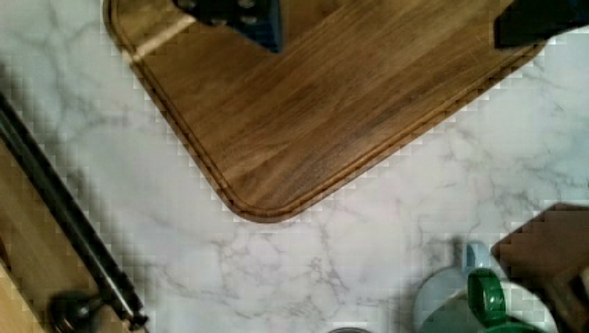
1. Give me the range from the camera to the surface at (559, 60). In cm, please. Answer in JSON.
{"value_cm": 43.7}
2. Give me the range from the camera to the surface at (257, 165). In cm, please. Answer in JSON.
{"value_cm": 43.6}
3. What is the distance between the camera and the surface at (203, 272)? In cm, please. Answer in JSON.
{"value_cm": 45.2}
4. Tell me the distance between the camera and the surface at (42, 72). In cm, please. Answer in JSON.
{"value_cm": 45.6}
5. Has the surface at (27, 276) got more than 70 centimetres of space between it and the camera? Answer in JSON.
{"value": false}
6. For this image, determine the depth of the surface at (17, 203). In cm, please. Answer in JSON.
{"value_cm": 39.6}
